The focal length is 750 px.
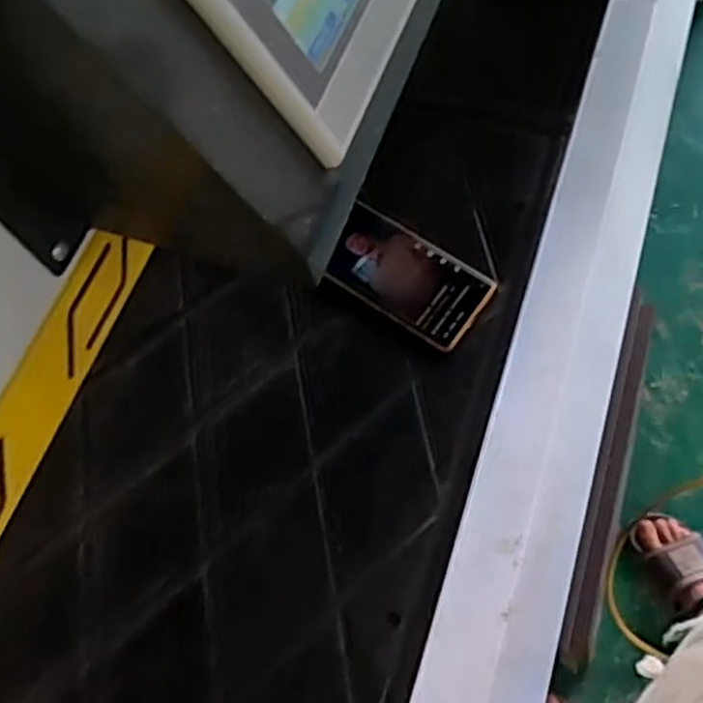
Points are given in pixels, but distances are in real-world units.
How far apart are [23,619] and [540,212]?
1.688 feet

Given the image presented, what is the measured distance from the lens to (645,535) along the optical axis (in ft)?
4.365

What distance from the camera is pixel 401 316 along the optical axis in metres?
0.628

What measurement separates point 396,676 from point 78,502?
273mm

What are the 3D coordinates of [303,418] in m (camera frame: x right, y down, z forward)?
(-0.038, 0.052, 0.616)

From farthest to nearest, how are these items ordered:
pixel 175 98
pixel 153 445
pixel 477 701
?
pixel 153 445, pixel 477 701, pixel 175 98

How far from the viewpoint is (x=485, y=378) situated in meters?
0.609

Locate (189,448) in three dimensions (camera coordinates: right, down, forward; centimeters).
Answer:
(-12.8, 7.5, 62.0)

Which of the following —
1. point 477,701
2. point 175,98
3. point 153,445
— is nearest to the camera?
point 175,98

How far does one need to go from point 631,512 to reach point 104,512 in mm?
1007

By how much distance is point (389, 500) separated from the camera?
23.13 inches

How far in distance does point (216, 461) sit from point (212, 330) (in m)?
0.108

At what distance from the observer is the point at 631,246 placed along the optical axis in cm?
83.6

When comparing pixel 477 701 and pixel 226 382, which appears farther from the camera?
pixel 226 382

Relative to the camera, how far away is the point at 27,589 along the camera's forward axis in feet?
1.919

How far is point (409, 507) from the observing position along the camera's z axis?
22.94 inches

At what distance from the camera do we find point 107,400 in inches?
24.64

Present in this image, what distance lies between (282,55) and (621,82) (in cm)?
63.6

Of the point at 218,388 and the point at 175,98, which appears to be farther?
the point at 218,388

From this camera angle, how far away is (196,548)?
596 mm

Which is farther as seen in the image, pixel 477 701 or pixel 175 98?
pixel 477 701

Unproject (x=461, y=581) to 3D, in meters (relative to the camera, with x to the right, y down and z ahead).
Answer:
(0.086, 0.175, 0.591)

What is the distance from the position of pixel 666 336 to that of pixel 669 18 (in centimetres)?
82.7
